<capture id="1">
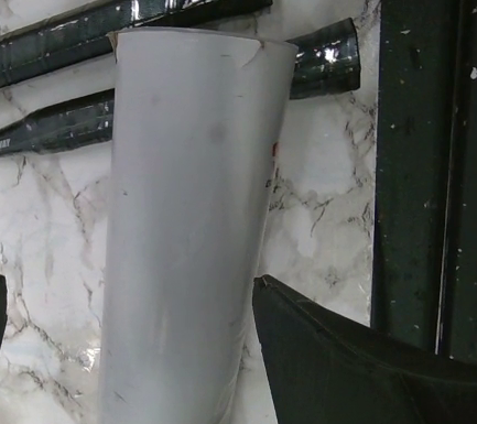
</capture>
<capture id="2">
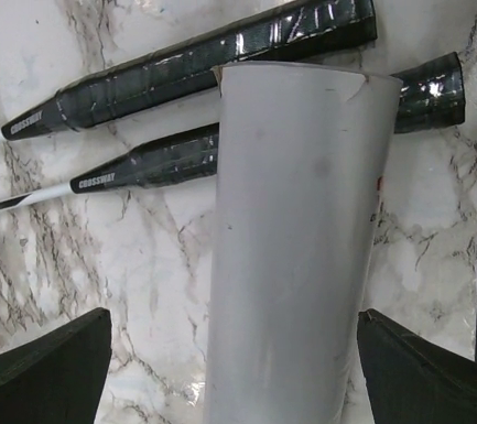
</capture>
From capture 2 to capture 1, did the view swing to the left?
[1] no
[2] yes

[1] no

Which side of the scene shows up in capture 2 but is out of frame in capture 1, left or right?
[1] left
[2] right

[1] left

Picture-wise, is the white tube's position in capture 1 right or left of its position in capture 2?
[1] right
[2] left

[2] left

